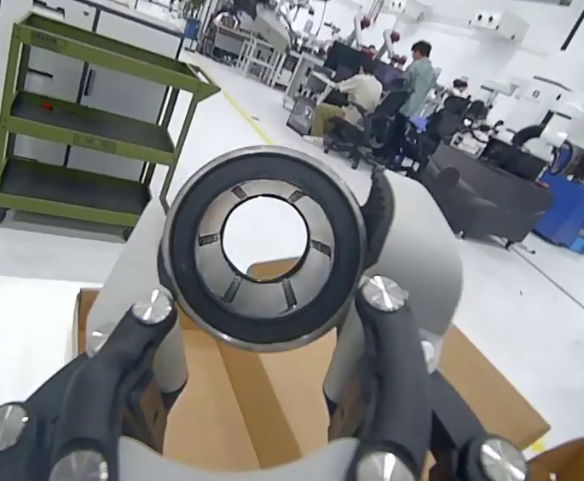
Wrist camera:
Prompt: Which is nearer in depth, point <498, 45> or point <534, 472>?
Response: Point <534, 472>

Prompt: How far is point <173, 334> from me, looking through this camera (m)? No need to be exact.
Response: 0.1 m

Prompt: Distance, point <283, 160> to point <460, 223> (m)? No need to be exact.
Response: 3.5 m

